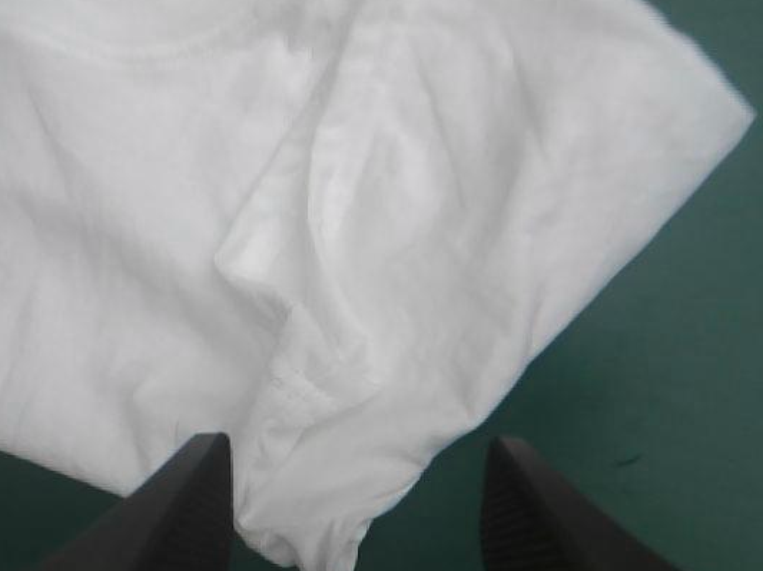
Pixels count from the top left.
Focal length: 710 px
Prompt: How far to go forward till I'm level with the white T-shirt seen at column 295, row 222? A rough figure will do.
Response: 5 inches

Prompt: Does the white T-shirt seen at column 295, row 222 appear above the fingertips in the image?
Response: yes

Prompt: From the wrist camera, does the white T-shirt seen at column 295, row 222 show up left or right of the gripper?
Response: left

